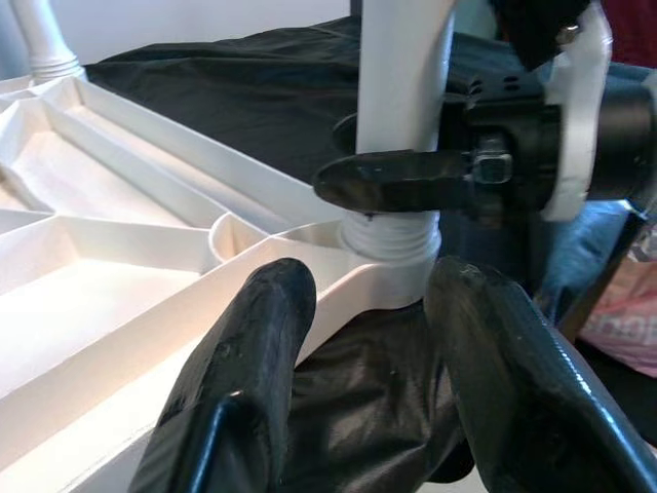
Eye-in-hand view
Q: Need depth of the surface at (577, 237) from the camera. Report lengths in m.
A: 0.29m
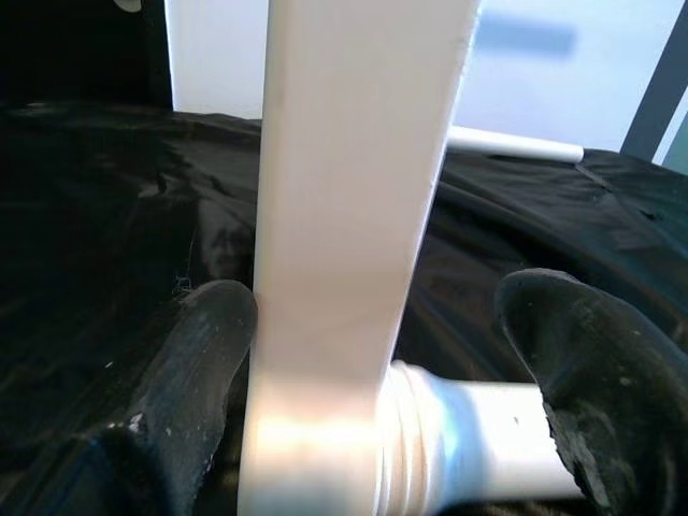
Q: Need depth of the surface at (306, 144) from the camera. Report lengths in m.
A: 0.08m
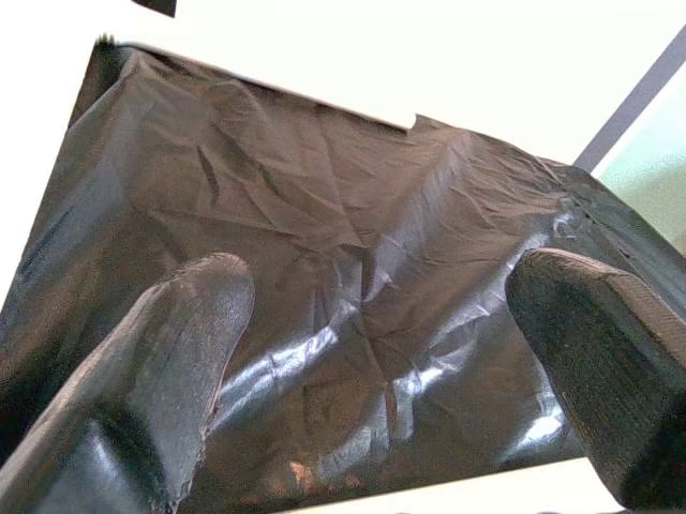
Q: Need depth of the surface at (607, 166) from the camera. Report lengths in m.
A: 0.84m
